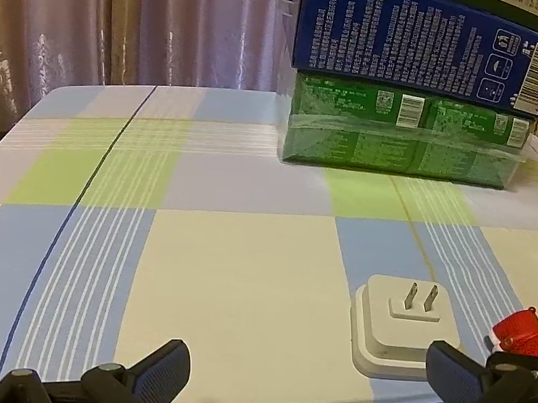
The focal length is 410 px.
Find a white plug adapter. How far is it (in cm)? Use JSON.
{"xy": [398, 314], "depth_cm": 22.6}
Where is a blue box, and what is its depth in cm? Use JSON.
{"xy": [347, 24], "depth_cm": 30.1}
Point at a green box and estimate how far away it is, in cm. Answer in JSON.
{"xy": [341, 121], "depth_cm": 36.1}
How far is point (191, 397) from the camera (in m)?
0.198
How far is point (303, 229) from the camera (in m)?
0.319
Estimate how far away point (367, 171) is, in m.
0.409
